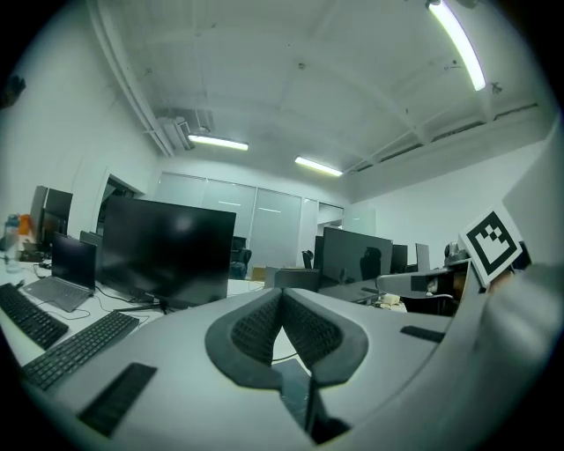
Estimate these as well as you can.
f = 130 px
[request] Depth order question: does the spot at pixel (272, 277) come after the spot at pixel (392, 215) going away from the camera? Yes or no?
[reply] no
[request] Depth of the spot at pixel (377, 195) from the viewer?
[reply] 3.48 meters
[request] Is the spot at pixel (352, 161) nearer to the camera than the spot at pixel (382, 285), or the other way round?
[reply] the spot at pixel (382, 285)
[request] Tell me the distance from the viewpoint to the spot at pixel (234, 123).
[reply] 2.81 meters
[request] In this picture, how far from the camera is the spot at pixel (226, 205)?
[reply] 3.15 meters
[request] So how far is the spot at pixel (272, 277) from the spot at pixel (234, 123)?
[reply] 3.62 meters
